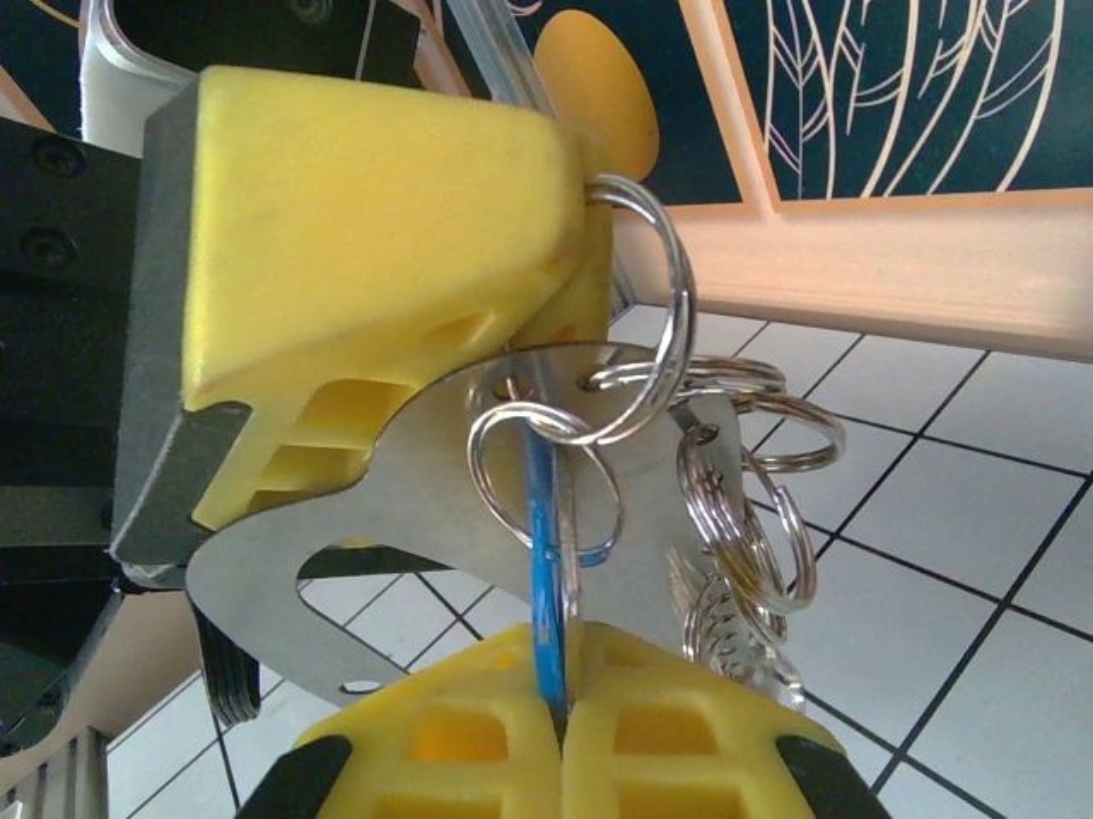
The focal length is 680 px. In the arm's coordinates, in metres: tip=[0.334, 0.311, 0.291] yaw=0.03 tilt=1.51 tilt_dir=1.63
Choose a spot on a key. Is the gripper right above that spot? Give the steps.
Key: pixel (547, 572)
Going straight down, the gripper lands at: (560, 665)
Gap right in the picture ≈ 0.009 m
Gap up in the picture ≈ -0.006 m (measured parallel to the ground, though from here the point appears above the landing spot)
Picture right, in the arm's axes = (cos(yaw), sin(yaw)) = (cos(0.03), sin(0.03)) = (1.000, 0.030)
Picture up, in the arm's axes = (-sin(yaw), cos(yaw)) = (-0.030, 1.000)
Move = gap right × picture right + gap up × picture up = 0.009 × (1.000, 0.030) + (-0.006) × (-0.030, 1.000) = (0.009, -0.006) m
Target = tip + move = (0.334, 0.311) + (0.009, -0.006) = (0.343, 0.305) m
Distance to move = √(0.009² + (-0.006)²) = 0.011 m
Lined up (within 0.02 m)? 0.011 < 0.02, so yes
